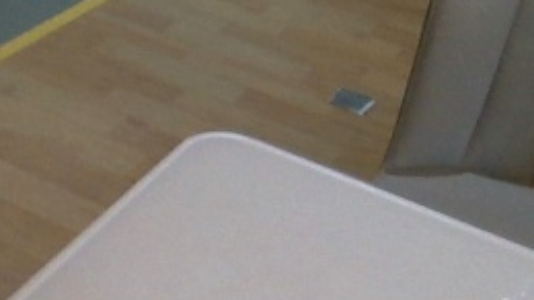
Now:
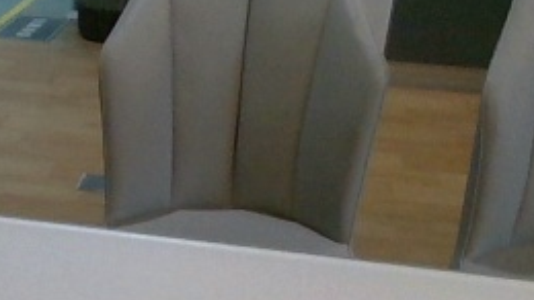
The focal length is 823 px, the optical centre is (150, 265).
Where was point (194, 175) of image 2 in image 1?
[499, 138]
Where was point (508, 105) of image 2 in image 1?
out of view
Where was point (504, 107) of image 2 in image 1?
out of view
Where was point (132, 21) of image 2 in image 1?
out of view
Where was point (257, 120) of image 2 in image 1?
out of view
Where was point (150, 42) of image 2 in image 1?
out of view
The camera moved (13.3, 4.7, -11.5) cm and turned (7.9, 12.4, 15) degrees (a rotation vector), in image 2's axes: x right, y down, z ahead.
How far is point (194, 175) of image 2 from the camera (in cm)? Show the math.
Match in image 1: (499, 138)
Lens distortion: small
With the camera's turn undone = (499, 138) rotated by (-7.9, -12.4, -15) degrees = (275, 199)
Parallax in x = 275 - 194 = 81 px
Pixels from centre = 275 - 150 = 125 px
Depth = (focal length * move right - pixels from centre * move ahead) / parallax = (823 * 13.3 - 125 * (-11.5)) / 81 = (10945.9 - (-1437.5)) / 81 = 12383.4 / 81 = 152.9 cm
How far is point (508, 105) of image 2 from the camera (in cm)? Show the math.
Match in image 1: out of view, so can't triangulate
Depth: about 126.7 cm
